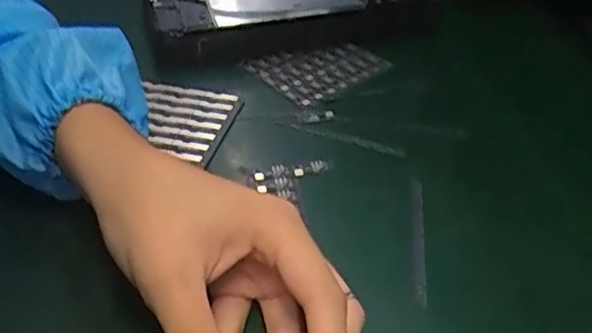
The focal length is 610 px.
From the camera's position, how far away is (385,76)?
1.692ft

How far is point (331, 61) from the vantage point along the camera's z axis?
550 millimetres

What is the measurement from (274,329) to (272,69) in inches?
10.46

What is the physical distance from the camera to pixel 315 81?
1.616ft

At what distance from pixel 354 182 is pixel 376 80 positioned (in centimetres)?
13.0

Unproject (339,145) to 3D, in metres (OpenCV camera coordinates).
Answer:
(0.030, -0.015, 0.425)

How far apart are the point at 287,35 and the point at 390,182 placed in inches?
11.62

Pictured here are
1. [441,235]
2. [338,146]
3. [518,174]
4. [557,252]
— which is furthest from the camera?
[441,235]

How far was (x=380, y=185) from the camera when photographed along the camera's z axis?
1.316 ft

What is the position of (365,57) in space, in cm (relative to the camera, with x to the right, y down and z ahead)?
(6.2, -9.6, 54.0)

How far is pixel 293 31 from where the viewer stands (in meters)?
0.642

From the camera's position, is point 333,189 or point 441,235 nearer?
point 333,189

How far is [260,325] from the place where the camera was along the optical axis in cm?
29.3

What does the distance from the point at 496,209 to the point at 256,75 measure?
23.5 centimetres

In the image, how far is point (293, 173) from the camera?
394 millimetres

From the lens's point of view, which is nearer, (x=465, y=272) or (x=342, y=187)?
(x=342, y=187)

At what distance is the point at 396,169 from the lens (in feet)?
1.286

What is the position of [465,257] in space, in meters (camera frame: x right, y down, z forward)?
(0.171, 0.092, 0.616)

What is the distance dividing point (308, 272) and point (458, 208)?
1.172ft

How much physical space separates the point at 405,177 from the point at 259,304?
0.140 metres

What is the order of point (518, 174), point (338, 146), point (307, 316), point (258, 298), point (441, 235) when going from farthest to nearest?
1. point (441, 235)
2. point (518, 174)
3. point (338, 146)
4. point (258, 298)
5. point (307, 316)

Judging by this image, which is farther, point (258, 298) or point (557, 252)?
point (557, 252)

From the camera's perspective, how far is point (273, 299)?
284mm
